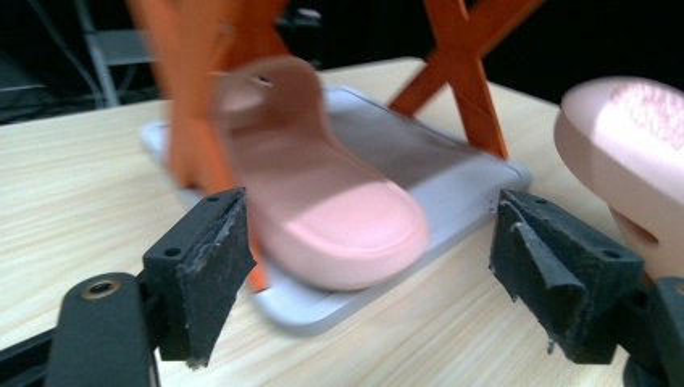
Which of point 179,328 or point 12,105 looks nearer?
point 179,328

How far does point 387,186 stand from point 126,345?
17.2cm

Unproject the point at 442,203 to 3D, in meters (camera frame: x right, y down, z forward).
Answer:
(0.071, 0.007, 0.248)

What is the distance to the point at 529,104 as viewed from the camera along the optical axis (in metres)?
0.464

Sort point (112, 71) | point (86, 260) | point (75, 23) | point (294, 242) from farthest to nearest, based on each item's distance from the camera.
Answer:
point (112, 71) → point (75, 23) → point (86, 260) → point (294, 242)

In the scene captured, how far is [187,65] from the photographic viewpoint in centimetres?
15.0

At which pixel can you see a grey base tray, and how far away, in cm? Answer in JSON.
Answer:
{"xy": [450, 173], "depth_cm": 28.1}

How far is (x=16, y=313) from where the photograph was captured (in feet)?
0.563

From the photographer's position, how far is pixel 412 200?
0.669 feet

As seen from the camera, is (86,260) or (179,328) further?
(86,260)

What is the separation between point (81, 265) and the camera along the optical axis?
19.9 cm

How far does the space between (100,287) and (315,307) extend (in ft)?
0.389

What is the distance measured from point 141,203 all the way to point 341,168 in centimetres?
14.5

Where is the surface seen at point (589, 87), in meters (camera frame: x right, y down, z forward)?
(0.128, -0.055, 0.180)

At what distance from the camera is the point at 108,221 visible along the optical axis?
0.750 feet

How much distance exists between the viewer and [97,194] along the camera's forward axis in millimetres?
252

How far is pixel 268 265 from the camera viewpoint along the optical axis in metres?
0.190

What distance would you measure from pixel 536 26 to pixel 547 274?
977 mm
